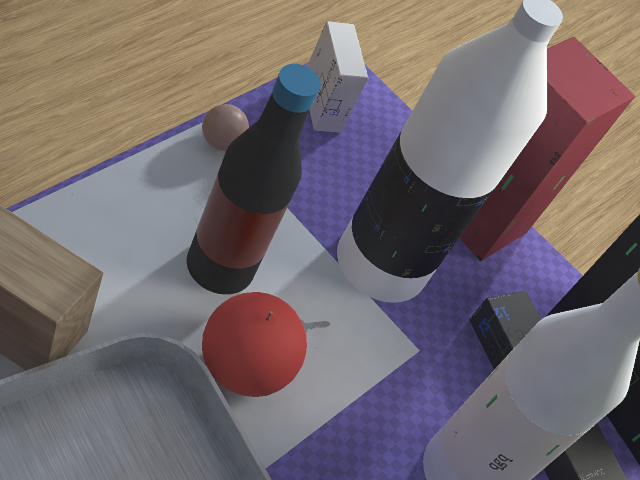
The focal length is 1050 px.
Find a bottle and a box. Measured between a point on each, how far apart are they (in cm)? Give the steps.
Bottle: pixel (450, 155), depth ≈ 78.1 cm
Box: pixel (336, 76), depth ≈ 97.3 cm
Gap across the image ≈ 12.1 cm
Depth gap = 97.3 - 78.1 = 19.2 cm
Total distance = √(gap across the image² + depth gap²) = √(12.1² + 19.2²) = 22.7 cm
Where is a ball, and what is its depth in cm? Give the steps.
Position in the image: (223, 125)
Opposite edges: (207, 140), (238, 109)
Apparent size = √((238 - 207)² + (140 - 109)²) = 44 px
Physical size ≈ 4.0 cm
Distance from the camera = focal length × physical size / apparent size = 1050 × 4.0 / 44 = 95.5 cm
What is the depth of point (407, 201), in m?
0.832
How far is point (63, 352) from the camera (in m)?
0.787
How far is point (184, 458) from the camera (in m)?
0.782
